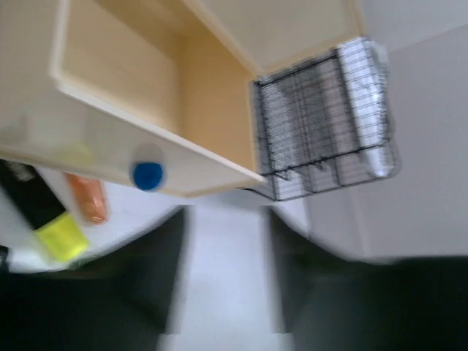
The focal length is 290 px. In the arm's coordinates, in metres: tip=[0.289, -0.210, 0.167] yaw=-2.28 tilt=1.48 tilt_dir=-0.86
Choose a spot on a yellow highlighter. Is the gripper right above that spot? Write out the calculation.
Yellow highlighter: pixel (30, 193)
Going straight down, the gripper lands at: (62, 250)
Error right in the picture ≈ -0.036 m
Error up in the picture ≈ 0.033 m
Picture right, in the arm's axes = (cos(yaw), sin(yaw)) = (cos(-2.28), sin(-2.28)) = (-0.651, -0.759)
Picture up, in the arm's axes = (-sin(yaw), cos(yaw)) = (0.759, -0.651)
Move = error right × picture right + error up × picture up = -0.036 × (-0.651, -0.759) + 0.033 × (0.759, -0.651) = (0.048, 0.006) m
Goal = tip + move = (0.289, -0.210) + (0.048, 0.006) = (0.337, -0.204) m
Length of the move = √(0.048² + 0.006²) = 0.048 m
Lined up (within 0.02 m)? 0.048 ≥ 0.02, so no
